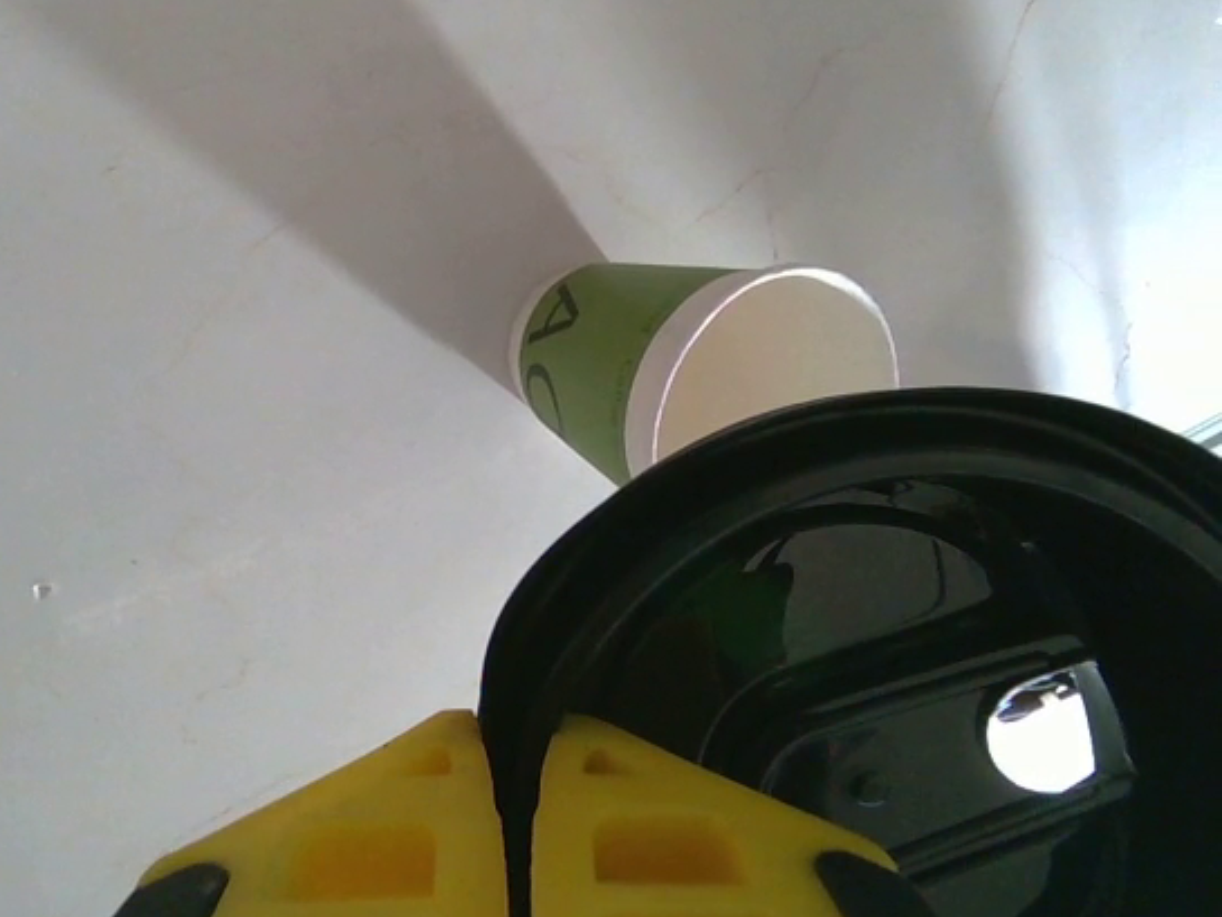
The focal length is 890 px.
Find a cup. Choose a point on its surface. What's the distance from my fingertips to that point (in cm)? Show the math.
Where the fingertips would meet: pixel (520, 766), depth ≈ 9.4 cm
Cup: pixel (635, 359), depth ≈ 23.8 cm
Forward = object depth − fingertip depth = 23.8 − 9.4 = 14.4 cm
Right of the fingertips ≈ 3.3 cm
Down from the fingertips ≈ -5.6 cm
Distance = √(forward² + right² + down²) = √(14.4² + 3.3² + (-5.6)²) = 15.8 cm
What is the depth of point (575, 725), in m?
0.087
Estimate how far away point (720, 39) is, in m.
0.325
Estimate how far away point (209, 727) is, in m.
0.314
